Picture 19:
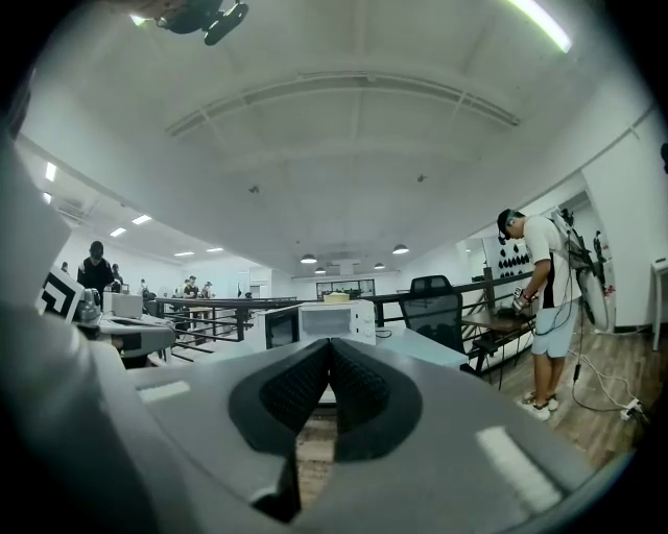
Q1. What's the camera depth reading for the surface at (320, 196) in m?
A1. Approx. 3.66 m

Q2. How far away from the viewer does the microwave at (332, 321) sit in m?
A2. Approx. 1.04 m

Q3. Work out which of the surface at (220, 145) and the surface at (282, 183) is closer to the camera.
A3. The surface at (220, 145)

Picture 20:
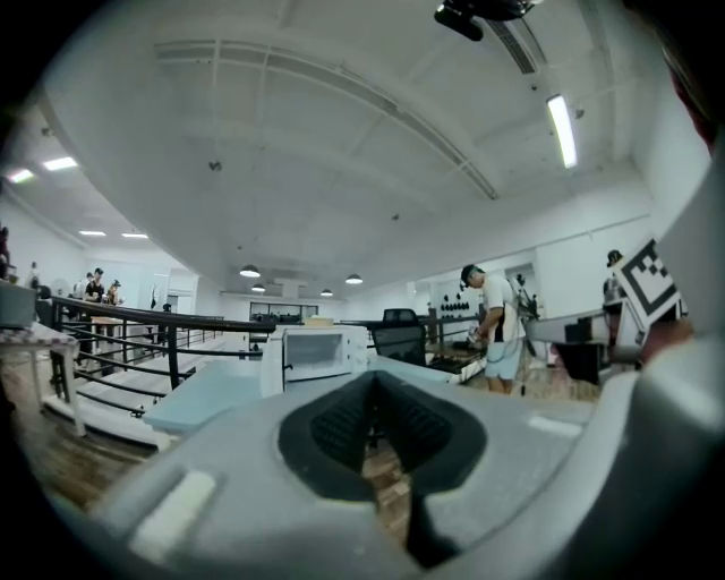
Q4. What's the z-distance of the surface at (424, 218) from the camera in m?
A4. Approx. 4.00 m

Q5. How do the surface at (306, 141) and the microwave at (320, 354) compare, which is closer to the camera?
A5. The microwave at (320, 354)

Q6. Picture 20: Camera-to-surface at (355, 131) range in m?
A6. Approx. 1.90 m

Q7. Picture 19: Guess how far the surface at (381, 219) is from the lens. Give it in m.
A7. Approx. 4.67 m

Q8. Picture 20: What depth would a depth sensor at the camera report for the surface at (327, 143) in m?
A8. Approx. 2.05 m

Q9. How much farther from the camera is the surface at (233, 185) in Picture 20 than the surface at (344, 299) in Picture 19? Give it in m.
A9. 1.45 m

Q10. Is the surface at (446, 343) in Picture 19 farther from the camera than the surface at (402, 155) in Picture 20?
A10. No

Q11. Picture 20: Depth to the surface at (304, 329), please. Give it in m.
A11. Approx. 0.75 m

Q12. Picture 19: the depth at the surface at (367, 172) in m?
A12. Approx. 2.99 m

